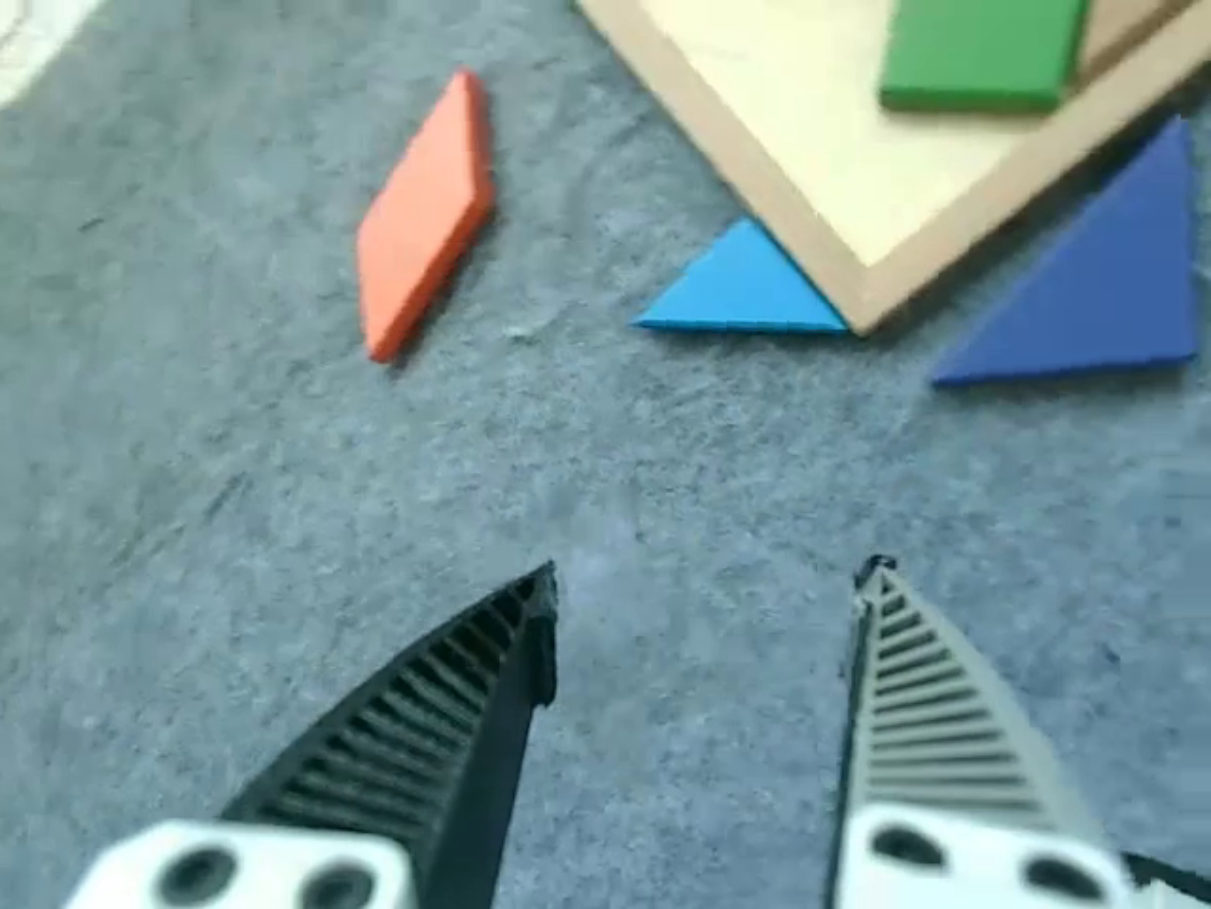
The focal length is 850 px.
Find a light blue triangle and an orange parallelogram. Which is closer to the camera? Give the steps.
Light blue triangle: at (746, 290), depth ~ 19.2 cm
Orange parallelogram: at (426, 213), depth ~ 22.1 cm
Compare the depths: 19.2 < 22.1
Answer: light blue triangle
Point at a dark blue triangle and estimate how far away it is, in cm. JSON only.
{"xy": [1100, 286], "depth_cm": 16.9}
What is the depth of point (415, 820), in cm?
8.2
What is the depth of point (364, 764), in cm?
8.8
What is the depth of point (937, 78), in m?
0.178
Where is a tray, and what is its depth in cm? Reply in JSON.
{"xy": [795, 74], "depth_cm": 19.6}
